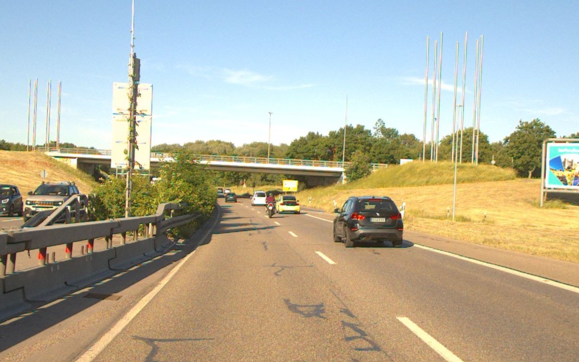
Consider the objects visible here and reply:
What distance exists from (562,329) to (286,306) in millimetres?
3618

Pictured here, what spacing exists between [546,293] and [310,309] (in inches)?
169

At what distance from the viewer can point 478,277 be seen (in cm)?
1437

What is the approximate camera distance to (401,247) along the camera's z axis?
22.8m

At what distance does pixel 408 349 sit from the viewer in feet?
24.8

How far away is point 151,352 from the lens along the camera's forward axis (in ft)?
23.8

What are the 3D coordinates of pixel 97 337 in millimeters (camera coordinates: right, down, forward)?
(-2051, 1599, 7977)

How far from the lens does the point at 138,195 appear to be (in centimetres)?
2908

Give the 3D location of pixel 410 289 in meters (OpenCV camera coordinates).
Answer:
(1.99, 1.71, 12.39)

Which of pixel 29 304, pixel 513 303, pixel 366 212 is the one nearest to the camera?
pixel 29 304

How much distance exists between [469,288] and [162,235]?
10.5m

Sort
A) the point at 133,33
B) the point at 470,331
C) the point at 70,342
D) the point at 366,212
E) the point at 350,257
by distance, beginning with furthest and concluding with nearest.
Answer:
the point at 133,33, the point at 366,212, the point at 350,257, the point at 470,331, the point at 70,342

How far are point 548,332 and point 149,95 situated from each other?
19.0m

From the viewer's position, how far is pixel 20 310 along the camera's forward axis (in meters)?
9.10

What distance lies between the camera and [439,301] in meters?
11.0

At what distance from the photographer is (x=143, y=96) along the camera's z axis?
83.5 feet

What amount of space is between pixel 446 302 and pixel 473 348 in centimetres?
334

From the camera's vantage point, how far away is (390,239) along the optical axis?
22.8m

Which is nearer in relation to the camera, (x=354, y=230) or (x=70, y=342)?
(x=70, y=342)

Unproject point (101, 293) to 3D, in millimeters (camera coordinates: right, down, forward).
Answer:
(-2823, 1609, 11195)

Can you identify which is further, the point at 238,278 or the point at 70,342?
the point at 238,278

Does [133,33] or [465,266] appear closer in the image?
[465,266]

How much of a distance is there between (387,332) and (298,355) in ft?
5.29
